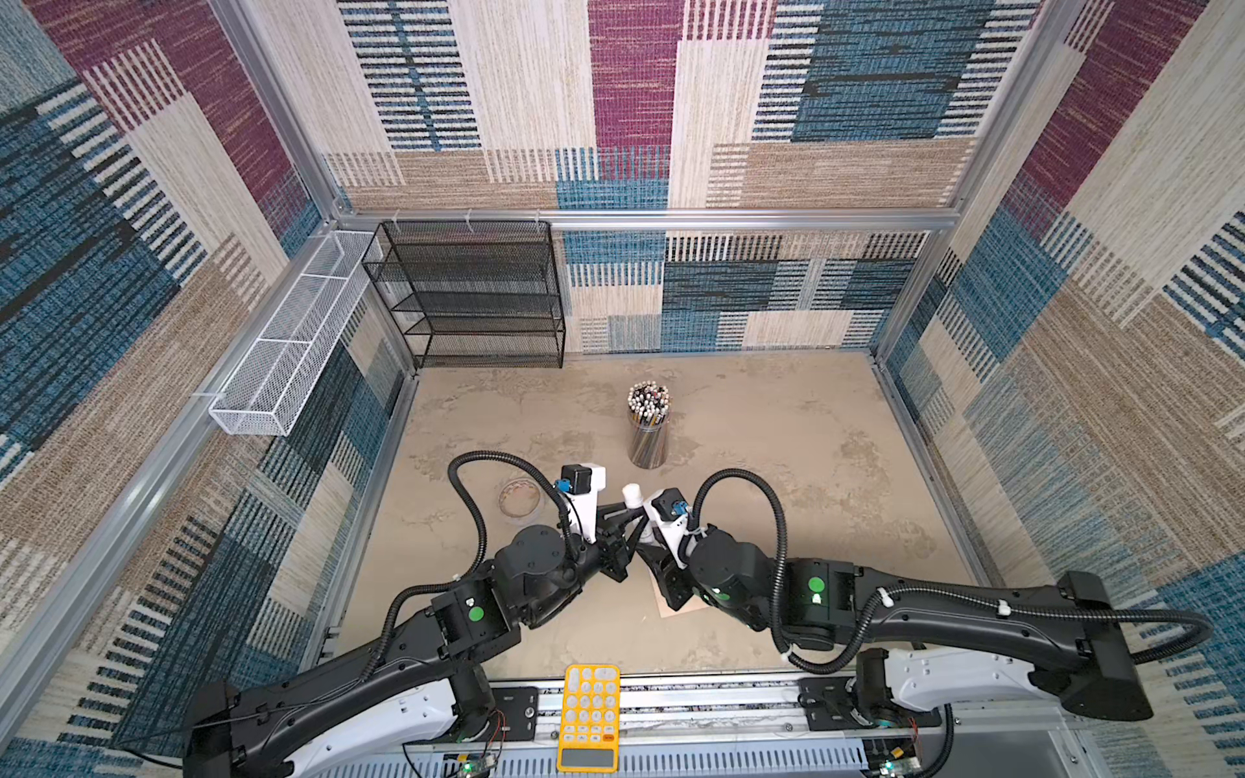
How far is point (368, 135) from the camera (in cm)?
83.9
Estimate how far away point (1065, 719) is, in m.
0.747
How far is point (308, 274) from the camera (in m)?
0.823
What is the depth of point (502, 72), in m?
0.769
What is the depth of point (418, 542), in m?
0.949
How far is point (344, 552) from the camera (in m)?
0.973
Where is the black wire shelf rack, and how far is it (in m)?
(460, 294), 1.115 m
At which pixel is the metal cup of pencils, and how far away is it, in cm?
(648, 402), 89.0 cm
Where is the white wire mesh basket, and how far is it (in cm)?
(262, 394), 71.3 cm
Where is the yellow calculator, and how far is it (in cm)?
(589, 732), 71.9 cm
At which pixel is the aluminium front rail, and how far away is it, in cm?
(758, 706), 76.7 cm
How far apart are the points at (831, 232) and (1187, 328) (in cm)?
56.5
